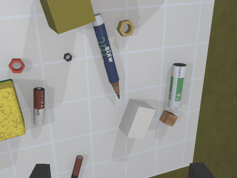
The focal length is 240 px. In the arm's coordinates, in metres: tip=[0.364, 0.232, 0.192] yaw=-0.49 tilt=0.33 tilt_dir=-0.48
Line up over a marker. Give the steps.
Marker: pixel (106, 52)
Going straight down, the gripper lands at: (51, 64)
Gap right in the picture ≈ 0.070 m
Gap up in the picture ≈ 0.013 m
Picture right, in the arm's axes = (cos(yaw), sin(yaw)) = (cos(-0.49), sin(-0.49)) = (0.882, -0.471)
Picture up, in the arm's axes = (-sin(yaw), cos(yaw)) = (0.471, 0.882)
Move = gap right · picture right + gap up · picture up = 0.070 · (0.882, -0.471) + 0.013 · (0.471, 0.882) = (0.068, -0.022) m
Target = tip + move = (0.364, 0.232) + (0.068, -0.022) = (0.432, 0.210) m
Length of the move = √(0.068² + (-0.022)²) = 0.071 m
Lined up before the move (within 0.02 m)? 0.071 ≥ 0.02, so no
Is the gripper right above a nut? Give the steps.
Nut: pixel (69, 58)
Going straight down, the gripper lands at: (51, 64)
Gap right in the picture ≈ 0.024 m
Gap up in the picture ≈ 0.006 m
Picture right, in the arm's axes = (cos(yaw), sin(yaw)) = (cos(-0.49), sin(-0.49)) = (0.882, -0.471)
Picture up, in the arm's axes = (-sin(yaw), cos(yaw)) = (0.471, 0.882)
Move = gap right · picture right + gap up · picture up = 0.024 · (0.882, -0.471) + 0.006 · (0.471, 0.882) = (0.024, -0.006) m
Target = tip + move = (0.364, 0.232) + (0.024, -0.006) = (0.388, 0.226) m
Length of the move = √(0.024² + (-0.006)²) = 0.025 m
Lined up (within 0.02 m)? 0.025 ≥ 0.02, so no
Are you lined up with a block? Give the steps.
Block: pixel (66, 6)
Going straight down, the gripper lands at: (51, 64)
Gap right in the picture ≈ 0.011 m
Gap up in the picture ≈ 0.073 m
Picture right, in the arm's axes = (cos(yaw), sin(yaw)) = (cos(-0.49), sin(-0.49)) = (0.882, -0.471)
Picture up, in the arm's axes = (-sin(yaw), cos(yaw)) = (0.471, 0.882)
Move = gap right · picture right + gap up · picture up = 0.011 · (0.882, -0.471) + 0.073 · (0.471, 0.882) = (0.044, 0.059) m
Target = tip + move = (0.364, 0.232) + (0.044, 0.059) = (0.408, 0.291) m
Length of the move = √(0.044² + 0.059²) = 0.074 m
Lined up (within 0.02 m)? 0.074 ≥ 0.02, so no
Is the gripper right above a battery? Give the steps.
Battery: pixel (38, 106)
Going straight down, the gripper lands at: (51, 64)
Gap right in the picture ≈ -0.022 m
Gap up in the picture ≈ -0.049 m
Picture right, in the arm's axes = (cos(yaw), sin(yaw)) = (cos(-0.49), sin(-0.49)) = (0.882, -0.471)
Picture up, in the arm's axes = (-sin(yaw), cos(yaw)) = (0.471, 0.882)
Move = gap right · picture right + gap up · picture up = -0.022 · (0.882, -0.471) + (-0.049) · (0.471, 0.882) = (-0.042, -0.033) m
Target = tip + move = (0.364, 0.232) + (-0.042, -0.033) = (0.322, 0.199) m
Length of the move = √((-0.042)² + (-0.033)²) = 0.053 m
Lined up (within 0.02 m)? 0.053 ≥ 0.02, so no
